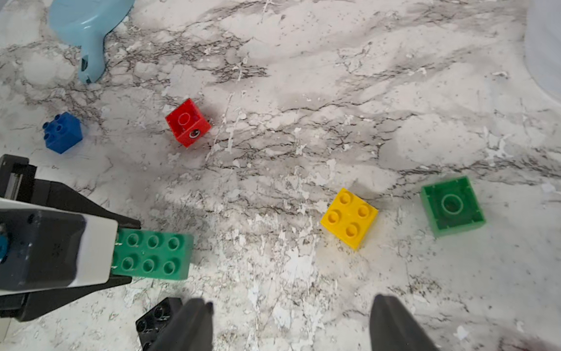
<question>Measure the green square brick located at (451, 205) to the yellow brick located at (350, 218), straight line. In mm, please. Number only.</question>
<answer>71</answer>
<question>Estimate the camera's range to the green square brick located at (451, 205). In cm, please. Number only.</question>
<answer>23.6</answer>
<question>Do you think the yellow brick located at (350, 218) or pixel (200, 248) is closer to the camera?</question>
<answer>yellow brick located at (350, 218)</answer>
